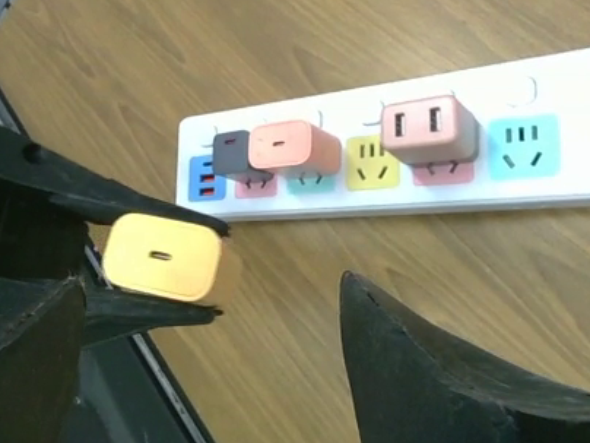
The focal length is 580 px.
Which way in the frame, right or left, does the white power strip need to be nudged to align with the gripper?
Left
Say the gripper slides left. Does it end up farther from the plug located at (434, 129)? Yes or no?
Yes
Would the gripper's fingertips be past the white power strip after a 330 mm push forward? Yes or no?
Yes
Would the fingertips stop short of the plug with the gripper advancing 260 mm? Yes or no?
No
